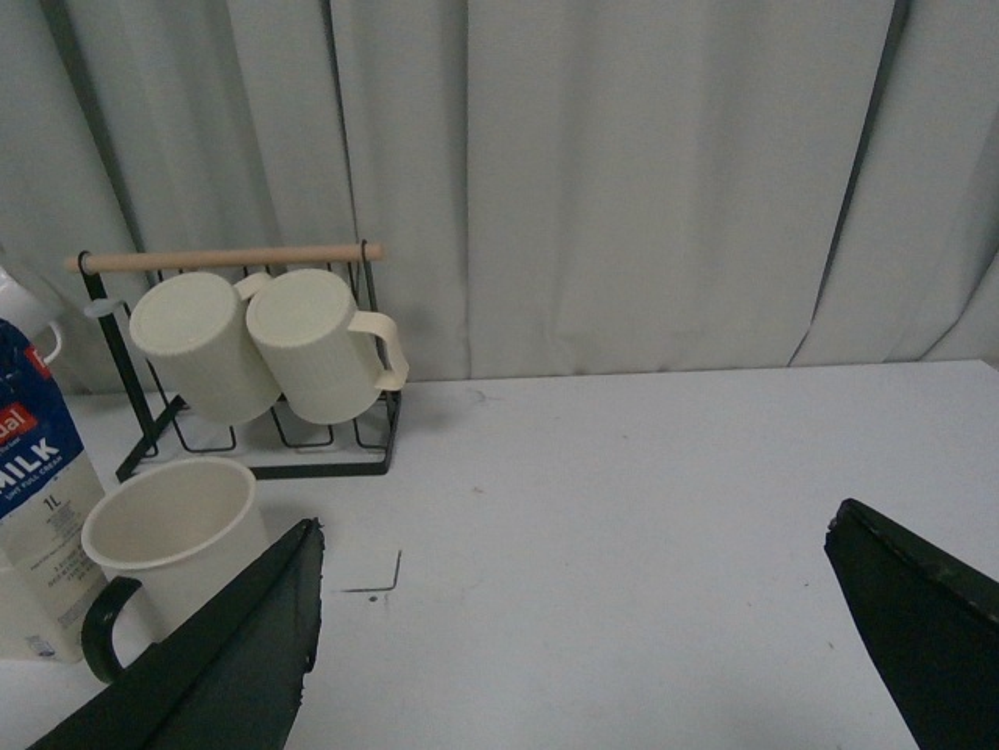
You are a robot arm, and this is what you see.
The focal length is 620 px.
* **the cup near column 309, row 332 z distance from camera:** 16.5 inches
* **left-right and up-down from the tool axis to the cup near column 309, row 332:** left 5.4 inches, down 4.4 inches
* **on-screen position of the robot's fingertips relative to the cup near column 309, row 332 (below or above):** below
